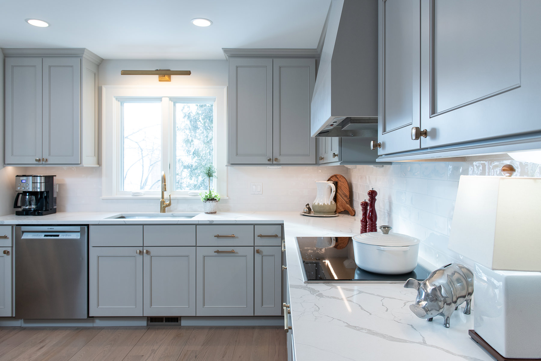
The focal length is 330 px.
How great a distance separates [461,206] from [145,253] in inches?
97.5

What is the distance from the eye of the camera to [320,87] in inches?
64.6

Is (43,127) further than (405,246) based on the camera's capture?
Yes

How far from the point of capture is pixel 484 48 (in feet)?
2.03

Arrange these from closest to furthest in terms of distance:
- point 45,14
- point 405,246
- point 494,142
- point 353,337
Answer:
point 494,142, point 353,337, point 405,246, point 45,14

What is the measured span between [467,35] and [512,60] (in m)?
0.17

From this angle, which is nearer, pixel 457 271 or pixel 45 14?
pixel 457 271

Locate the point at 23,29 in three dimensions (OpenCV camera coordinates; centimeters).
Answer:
(-192, -117, 255)

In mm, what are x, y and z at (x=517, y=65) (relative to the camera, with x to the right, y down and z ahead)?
(398, -186, 526)

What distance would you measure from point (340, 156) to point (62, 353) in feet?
7.83

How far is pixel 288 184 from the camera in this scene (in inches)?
129

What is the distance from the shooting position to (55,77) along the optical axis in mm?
2947

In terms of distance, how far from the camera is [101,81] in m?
3.23

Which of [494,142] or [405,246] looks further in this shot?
[405,246]

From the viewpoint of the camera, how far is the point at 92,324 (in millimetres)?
2758

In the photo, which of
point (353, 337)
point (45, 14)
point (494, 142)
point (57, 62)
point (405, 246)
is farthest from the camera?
point (57, 62)

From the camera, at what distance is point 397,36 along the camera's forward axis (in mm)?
1130

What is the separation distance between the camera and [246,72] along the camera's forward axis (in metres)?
2.95

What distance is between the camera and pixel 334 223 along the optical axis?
8.30ft

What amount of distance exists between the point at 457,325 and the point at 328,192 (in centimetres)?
204

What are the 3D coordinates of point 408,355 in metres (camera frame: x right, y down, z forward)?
(0.31, 0.40, 0.74)

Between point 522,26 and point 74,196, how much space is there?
362 cm

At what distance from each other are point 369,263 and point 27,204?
308 centimetres
